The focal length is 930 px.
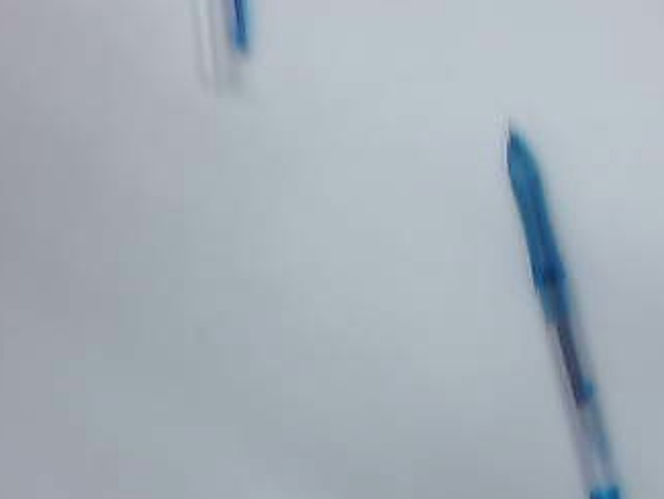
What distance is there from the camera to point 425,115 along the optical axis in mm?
316

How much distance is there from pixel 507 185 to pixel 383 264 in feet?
0.168

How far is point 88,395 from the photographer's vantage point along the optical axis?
356mm

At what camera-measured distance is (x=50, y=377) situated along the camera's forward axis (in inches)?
14.18

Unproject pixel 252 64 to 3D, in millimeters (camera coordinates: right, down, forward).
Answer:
(-27, -64, 333)

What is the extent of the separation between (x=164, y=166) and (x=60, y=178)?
0.040 m

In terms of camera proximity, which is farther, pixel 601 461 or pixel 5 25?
pixel 5 25

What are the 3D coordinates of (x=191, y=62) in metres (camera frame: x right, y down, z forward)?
(-0.048, -0.065, 0.339)

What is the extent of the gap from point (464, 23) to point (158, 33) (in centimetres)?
10.8

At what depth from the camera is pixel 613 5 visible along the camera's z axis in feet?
0.969

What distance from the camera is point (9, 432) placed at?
1.201 ft

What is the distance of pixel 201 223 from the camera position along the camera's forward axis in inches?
13.46

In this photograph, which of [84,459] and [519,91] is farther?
[84,459]

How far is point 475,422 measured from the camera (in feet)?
1.038

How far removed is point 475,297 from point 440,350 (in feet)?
0.073

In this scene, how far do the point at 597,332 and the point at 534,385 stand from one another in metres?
0.028

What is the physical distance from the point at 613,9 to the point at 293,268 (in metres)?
0.139

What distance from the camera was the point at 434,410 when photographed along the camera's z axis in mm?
320

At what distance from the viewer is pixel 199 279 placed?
0.343m

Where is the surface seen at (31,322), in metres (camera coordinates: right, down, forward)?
(-0.110, 0.027, 0.361)
